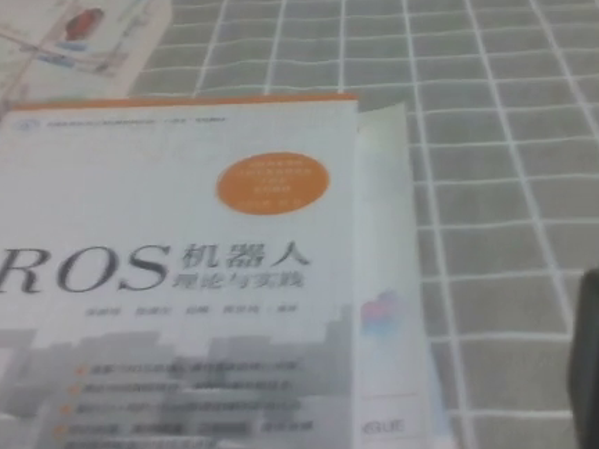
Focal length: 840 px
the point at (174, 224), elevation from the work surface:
0.04 m
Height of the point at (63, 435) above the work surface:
0.04 m
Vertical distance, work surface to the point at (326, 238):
0.04 m
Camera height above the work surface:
0.24 m
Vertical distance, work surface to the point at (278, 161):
0.04 m
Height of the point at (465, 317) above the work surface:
0.00 m
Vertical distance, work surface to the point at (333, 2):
0.00 m
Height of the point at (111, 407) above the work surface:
0.04 m
